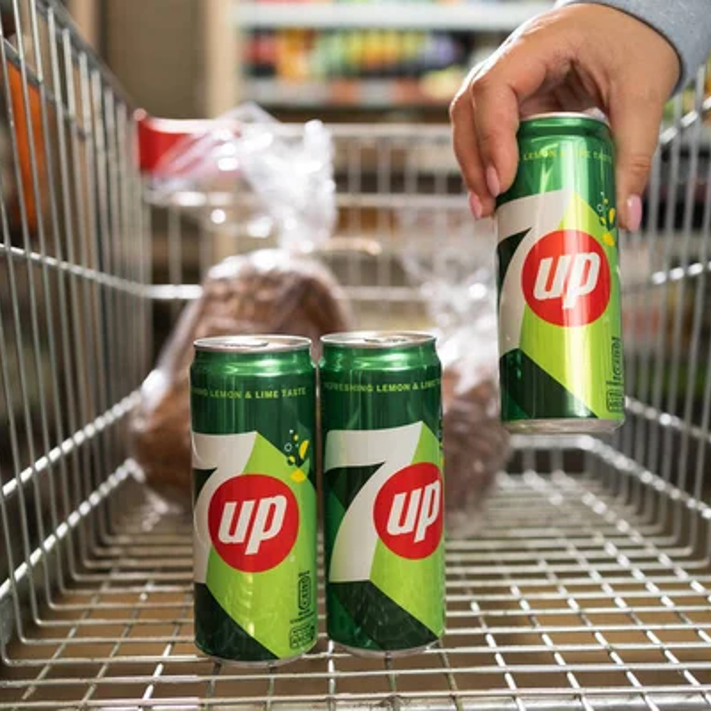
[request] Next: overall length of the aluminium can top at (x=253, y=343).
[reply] 52 millimeters
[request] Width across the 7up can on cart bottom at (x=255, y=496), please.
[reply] 54 millimeters
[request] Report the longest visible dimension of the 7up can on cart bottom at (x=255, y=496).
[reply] 147 millimeters
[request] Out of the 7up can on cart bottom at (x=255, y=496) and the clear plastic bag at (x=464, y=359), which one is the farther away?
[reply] the clear plastic bag
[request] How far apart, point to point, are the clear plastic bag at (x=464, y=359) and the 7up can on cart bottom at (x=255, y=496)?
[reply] 411 millimeters
